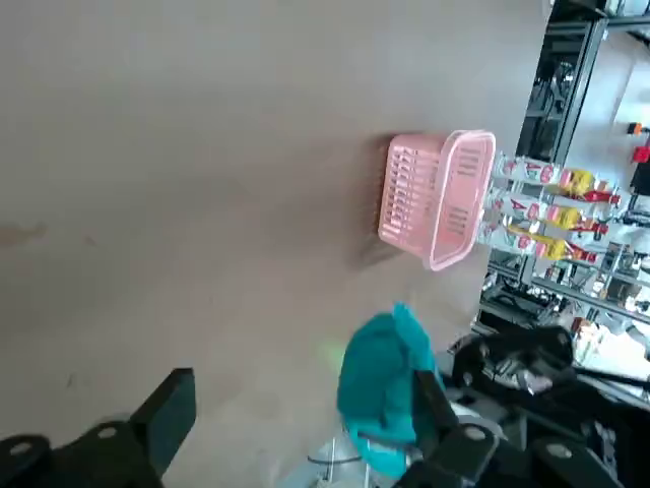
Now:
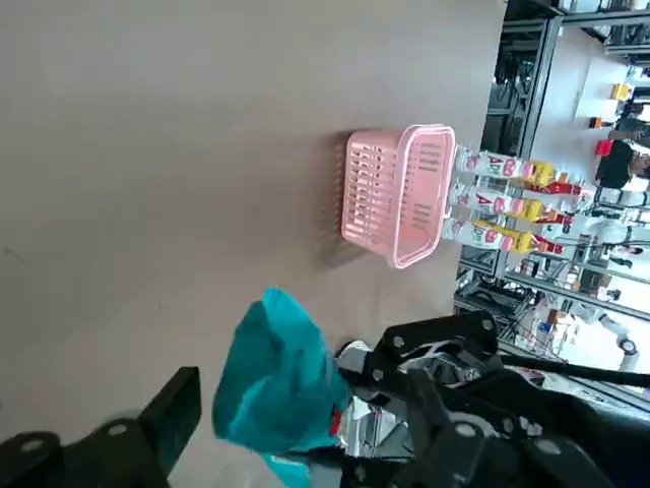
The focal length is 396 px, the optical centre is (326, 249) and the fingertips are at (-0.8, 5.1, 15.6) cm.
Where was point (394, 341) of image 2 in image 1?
[480, 348]
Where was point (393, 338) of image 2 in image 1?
[479, 345]
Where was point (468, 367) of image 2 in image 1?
[541, 375]
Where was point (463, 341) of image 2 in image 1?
[539, 351]
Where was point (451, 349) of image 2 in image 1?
[526, 358]
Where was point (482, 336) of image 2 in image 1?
[558, 348]
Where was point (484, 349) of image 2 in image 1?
[561, 360]
